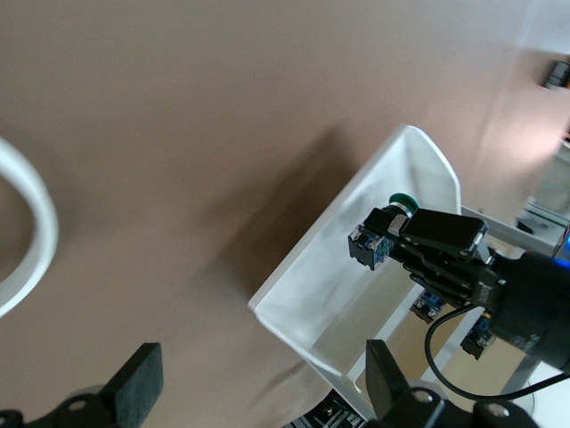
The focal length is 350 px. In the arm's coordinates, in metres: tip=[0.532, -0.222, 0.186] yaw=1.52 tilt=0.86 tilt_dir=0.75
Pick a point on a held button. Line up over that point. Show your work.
Held button: at (385, 234)
Going straight down, the gripper lands at: (124, 189)
Gap right in the picture ~ 0.202 m
Gap up in the picture ~ -0.083 m
Picture right, in the arm's axes = (cos(yaw), sin(yaw)) = (cos(1.52), sin(1.52)) = (0.051, 0.999)
Picture up, in the arm's axes = (-sin(yaw), cos(yaw)) = (-0.999, 0.051)
Move = gap right * picture right + gap up * picture up = 0.202 * (0.051, 0.999) + (-0.083) * (-0.999, 0.051) = (0.093, 0.198) m
Goal = tip + move = (0.532, -0.222) + (0.093, 0.198) = (0.625, -0.024) m
Length of the move = sqrt(0.093**2 + 0.198**2) = 0.219 m
Lined up already (within 0.02 m)? 0.219 >= 0.02, so no
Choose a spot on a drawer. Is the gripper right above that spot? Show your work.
Drawer: at (329, 254)
Going straight down, the gripper lands at: (124, 189)
Gap right in the picture ~ 0.180 m
Gap up in the picture ~ -0.136 m
Picture right, in the arm's axes = (cos(yaw), sin(yaw)) = (cos(1.52), sin(1.52)) = (0.051, 0.999)
Picture up, in the arm's axes = (-sin(yaw), cos(yaw)) = (-0.999, 0.051)
Move = gap right * picture right + gap up * picture up = 0.180 * (0.051, 0.999) + (-0.136) * (-0.999, 0.051) = (0.145, 0.173) m
Goal = tip + move = (0.532, -0.222) + (0.145, 0.173) = (0.677, -0.049) m
Length of the move = sqrt(0.145**2 + 0.173**2) = 0.226 m
Lined up (within 0.02 m)? 0.226 >= 0.02, so no
